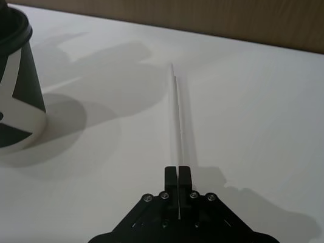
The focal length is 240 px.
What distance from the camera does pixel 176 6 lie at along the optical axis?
1.165 feet

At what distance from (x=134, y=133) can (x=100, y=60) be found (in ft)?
0.45

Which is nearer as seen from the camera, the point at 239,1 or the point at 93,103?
the point at 93,103

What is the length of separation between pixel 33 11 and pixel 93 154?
1.162ft

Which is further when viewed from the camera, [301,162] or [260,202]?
[301,162]

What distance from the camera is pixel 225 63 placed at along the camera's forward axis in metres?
0.32

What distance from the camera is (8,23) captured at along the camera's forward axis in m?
0.15

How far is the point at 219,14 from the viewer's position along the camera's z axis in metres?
0.34

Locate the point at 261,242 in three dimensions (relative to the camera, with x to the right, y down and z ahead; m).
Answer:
(0.043, 0.052, 0.103)

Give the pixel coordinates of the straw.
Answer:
(176, 114)

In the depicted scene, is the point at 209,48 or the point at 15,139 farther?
the point at 209,48

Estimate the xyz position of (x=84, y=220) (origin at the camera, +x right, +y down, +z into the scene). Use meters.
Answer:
(-0.053, 0.068, 0.164)

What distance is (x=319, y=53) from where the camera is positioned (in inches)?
13.25

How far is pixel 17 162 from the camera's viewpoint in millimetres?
195

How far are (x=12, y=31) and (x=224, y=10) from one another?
28.0 centimetres

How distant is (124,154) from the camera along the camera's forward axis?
0.671 feet

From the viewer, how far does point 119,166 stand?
0.644 ft

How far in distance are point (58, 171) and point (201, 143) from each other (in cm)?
12.3
